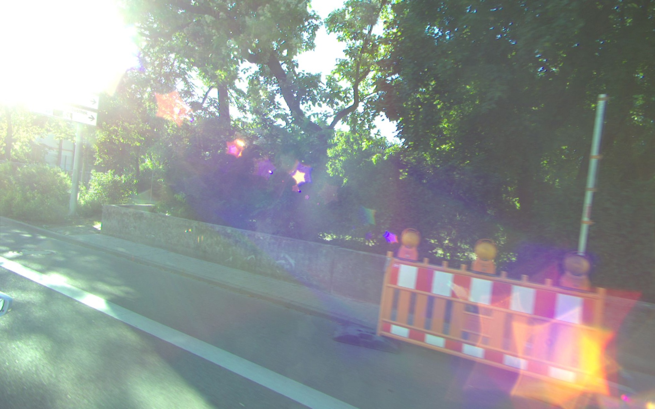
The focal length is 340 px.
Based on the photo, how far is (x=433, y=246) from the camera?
6.56m

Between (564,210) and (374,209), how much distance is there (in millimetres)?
3303

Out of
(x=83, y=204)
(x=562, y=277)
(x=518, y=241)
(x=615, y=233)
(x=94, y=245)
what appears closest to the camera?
(x=615, y=233)

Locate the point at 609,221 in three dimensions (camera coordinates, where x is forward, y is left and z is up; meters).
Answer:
(5.05, -4.21, -0.11)

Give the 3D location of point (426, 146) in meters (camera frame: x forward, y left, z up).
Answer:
(7.15, -2.07, 1.37)

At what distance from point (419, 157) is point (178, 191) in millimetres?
6249

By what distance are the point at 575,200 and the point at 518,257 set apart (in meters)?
1.54

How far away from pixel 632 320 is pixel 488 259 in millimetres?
6907

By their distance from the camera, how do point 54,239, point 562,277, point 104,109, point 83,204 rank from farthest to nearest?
point 104,109 → point 83,204 → point 54,239 → point 562,277

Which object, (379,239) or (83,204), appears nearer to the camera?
(379,239)

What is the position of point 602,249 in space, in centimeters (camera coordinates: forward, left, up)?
(513, -417, -53)

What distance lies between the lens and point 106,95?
15.8 m

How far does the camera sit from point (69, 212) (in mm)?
10523

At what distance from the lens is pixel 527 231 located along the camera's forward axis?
20.9ft

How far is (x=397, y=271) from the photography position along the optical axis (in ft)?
13.2

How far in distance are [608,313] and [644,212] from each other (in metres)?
2.48

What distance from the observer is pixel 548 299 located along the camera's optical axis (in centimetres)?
340

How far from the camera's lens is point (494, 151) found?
270 inches

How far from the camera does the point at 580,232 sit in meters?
5.35

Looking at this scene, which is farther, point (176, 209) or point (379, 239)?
point (176, 209)

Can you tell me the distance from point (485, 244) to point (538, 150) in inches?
93.2

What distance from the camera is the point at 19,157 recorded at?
139ft

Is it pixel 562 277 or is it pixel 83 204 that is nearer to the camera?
pixel 562 277
